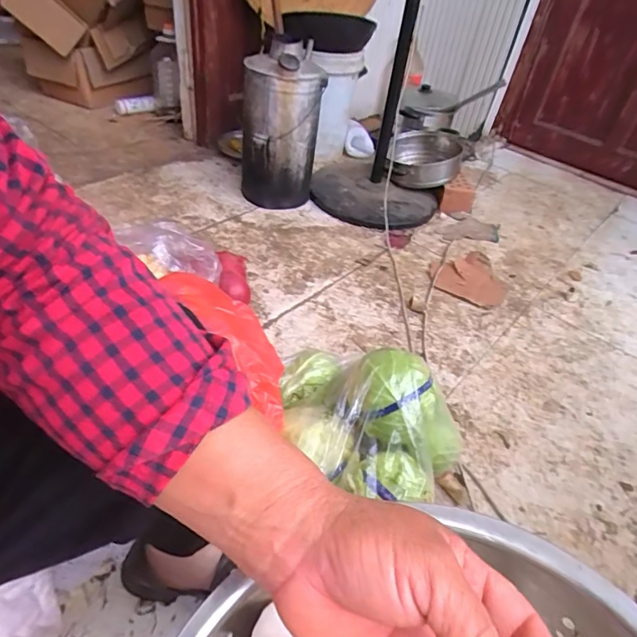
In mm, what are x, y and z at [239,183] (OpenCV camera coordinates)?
(-241, -412, 1420)

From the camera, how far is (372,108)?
1.92 meters

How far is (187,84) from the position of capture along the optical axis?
144.4 cm

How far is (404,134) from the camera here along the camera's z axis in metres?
1.51

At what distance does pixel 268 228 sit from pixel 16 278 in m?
1.08

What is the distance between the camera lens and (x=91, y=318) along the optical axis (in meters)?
0.23

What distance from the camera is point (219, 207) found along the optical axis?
1.32 metres

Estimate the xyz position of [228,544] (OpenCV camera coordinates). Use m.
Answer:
(-0.044, 0.110, 0.225)

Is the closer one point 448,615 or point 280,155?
point 448,615

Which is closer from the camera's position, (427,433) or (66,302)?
(66,302)

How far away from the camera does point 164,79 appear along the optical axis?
1.63m

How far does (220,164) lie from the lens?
1504 millimetres

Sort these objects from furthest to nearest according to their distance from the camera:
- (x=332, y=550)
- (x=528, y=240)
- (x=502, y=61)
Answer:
1. (x=502, y=61)
2. (x=528, y=240)
3. (x=332, y=550)

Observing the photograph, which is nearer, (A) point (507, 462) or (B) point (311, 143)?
(A) point (507, 462)

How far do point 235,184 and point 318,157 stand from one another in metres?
0.32

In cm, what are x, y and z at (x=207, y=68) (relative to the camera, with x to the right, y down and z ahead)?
(-33.3, -74.9, 139.1)

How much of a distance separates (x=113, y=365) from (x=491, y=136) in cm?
186.9

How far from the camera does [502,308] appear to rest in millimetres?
1145

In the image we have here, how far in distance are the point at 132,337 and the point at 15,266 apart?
0.213 feet

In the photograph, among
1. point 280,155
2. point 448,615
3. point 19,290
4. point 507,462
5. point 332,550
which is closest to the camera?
point 448,615

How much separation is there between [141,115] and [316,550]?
1827 mm

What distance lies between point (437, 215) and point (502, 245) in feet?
0.69

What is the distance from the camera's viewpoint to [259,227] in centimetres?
127.6
